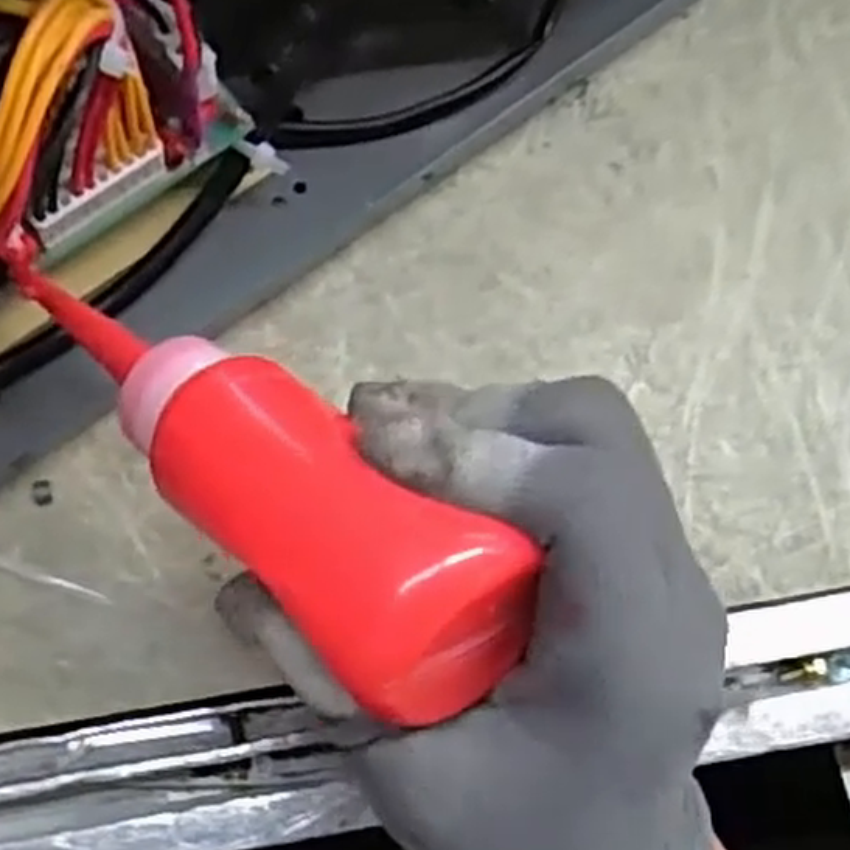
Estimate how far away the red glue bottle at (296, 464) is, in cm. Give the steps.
Edge pixels: (3, 256), (531, 623)
Real size ≈ 13.4 cm
Size in the image = √((531 − 3)² + (623 − 256)²) = 643 px
Focal length ≈ 1140 px
Depth = focal length × real size / size in the image = 1140 × 13.4 / 643 = 23.8 cm
